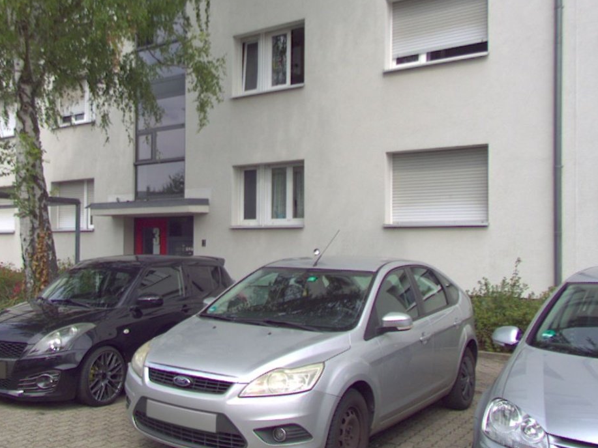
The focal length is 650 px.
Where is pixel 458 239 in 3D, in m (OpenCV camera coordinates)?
(2.60, 0.27, 11.63)

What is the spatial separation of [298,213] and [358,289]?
6.00m

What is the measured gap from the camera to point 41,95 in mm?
8556

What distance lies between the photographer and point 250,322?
17.4ft

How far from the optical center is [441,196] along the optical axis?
12.1 meters

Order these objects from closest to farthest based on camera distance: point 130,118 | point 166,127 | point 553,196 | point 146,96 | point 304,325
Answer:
1. point 304,325
2. point 553,196
3. point 146,96
4. point 130,118
5. point 166,127

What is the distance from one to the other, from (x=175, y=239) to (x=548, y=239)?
25.8ft

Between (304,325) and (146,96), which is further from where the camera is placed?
(146,96)

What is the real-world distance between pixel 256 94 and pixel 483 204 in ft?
16.2

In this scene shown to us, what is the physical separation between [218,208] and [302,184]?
186 centimetres

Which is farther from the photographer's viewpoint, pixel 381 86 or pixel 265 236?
pixel 265 236

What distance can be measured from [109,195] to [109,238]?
107cm

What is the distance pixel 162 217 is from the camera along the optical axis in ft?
50.2

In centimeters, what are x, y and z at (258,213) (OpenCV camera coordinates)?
(-88, -21, 1388)

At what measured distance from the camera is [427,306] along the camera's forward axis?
594 cm

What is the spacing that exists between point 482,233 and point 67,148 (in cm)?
1059

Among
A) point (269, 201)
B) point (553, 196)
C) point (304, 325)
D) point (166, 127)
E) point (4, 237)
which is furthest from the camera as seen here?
point (4, 237)

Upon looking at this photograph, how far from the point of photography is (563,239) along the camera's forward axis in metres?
10.8

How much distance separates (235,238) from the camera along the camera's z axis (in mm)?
13816

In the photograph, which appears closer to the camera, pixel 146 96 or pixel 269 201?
pixel 146 96

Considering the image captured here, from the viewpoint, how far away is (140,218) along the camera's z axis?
15656 mm

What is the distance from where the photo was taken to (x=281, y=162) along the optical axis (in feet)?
44.3

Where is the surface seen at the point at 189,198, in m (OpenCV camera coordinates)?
(-2.47, -0.55, 14.44)
